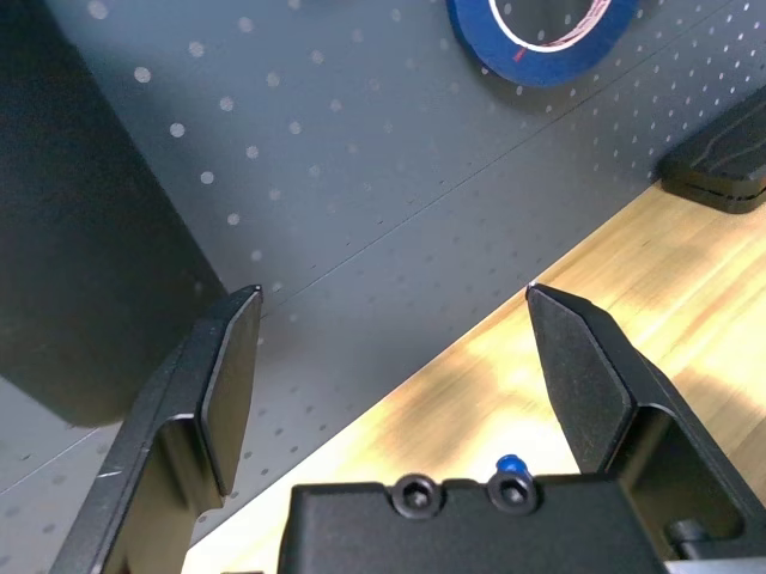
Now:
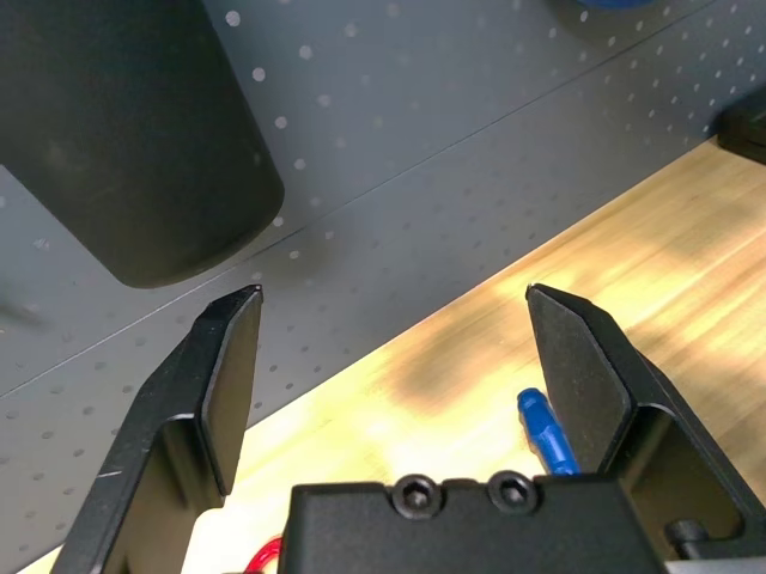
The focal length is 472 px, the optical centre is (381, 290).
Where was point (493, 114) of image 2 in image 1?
[445, 186]
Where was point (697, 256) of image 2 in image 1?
[656, 300]
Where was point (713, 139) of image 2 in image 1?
[658, 183]
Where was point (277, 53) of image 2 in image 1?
[225, 156]
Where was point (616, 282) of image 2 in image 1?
hidden
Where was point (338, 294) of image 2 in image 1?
[307, 374]
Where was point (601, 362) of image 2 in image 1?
on the gripper
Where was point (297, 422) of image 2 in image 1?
[276, 509]
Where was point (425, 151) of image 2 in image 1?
[381, 227]
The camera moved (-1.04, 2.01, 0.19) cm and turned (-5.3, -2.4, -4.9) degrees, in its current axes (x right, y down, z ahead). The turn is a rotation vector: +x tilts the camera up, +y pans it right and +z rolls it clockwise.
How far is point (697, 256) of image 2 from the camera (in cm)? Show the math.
Match in image 1: (656, 300)
Lens distortion: small
Corrected for the turn = (656, 300) rotated by (5.3, 2.4, 4.9) degrees = (683, 281)
Disparity in y = 281 - 256 = 25 px
Pixels from centre = 281 - 290 = -9 px
Depth = (focal length * move down - pixels from centre * move ahead) / disparity = (472 * 2.01 - (-9) * 0.19) / 25 = (948.72 - (-1.71)) / 25 = 950.43 / 25 = 38.0 cm
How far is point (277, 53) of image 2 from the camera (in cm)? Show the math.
Match in image 1: (225, 156)
Lens distortion: small
Corrected for the turn = (225, 156) rotated by (5.3, 2.4, 4.9) degrees = (256, 97)
Disparity in y = 97 - 53 = 44 px
Pixels from centre = 97 - 290 = -193 px
Depth = (focal length * move down - pixels from centre * move ahead) / disparity = (472 * 2.01 - (-193) * 0.19) / 44 = (948.72 - (-36.67)) / 44 = 985.39 / 44 = 22.4 cm
